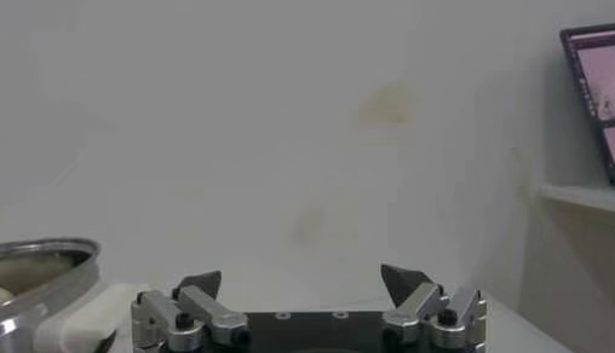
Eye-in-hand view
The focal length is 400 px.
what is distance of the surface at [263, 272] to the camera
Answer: approximately 65.8 cm
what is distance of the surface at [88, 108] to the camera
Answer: approximately 59.0 cm
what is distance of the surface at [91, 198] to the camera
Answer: approximately 60.4 cm
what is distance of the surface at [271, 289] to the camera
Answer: approximately 66.3 cm
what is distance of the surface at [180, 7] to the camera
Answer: approximately 59.8 cm
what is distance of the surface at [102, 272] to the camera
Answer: approximately 61.7 cm
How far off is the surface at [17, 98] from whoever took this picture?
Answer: approximately 57.4 cm
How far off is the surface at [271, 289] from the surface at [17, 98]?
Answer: approximately 49.5 cm
